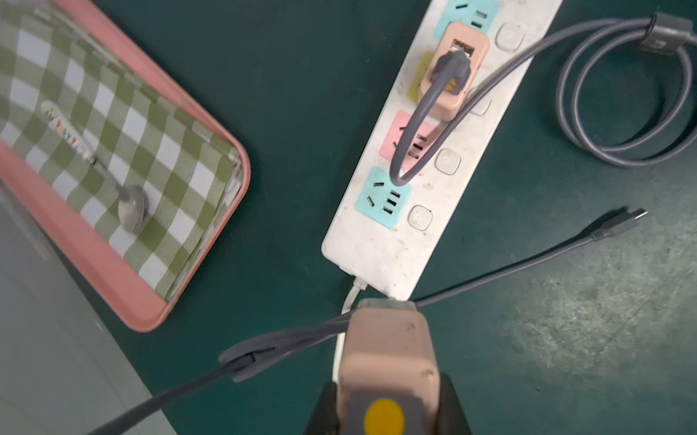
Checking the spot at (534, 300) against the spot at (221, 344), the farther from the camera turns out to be the spot at (221, 344).
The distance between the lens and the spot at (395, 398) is 6.8 cm.
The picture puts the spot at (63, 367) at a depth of 36.0 cm.
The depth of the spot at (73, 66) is 35.3 cm.
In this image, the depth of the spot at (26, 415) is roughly 31.4 cm.
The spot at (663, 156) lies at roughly 19.2 cm from the camera.
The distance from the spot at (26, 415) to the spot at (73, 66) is 33.6 cm.
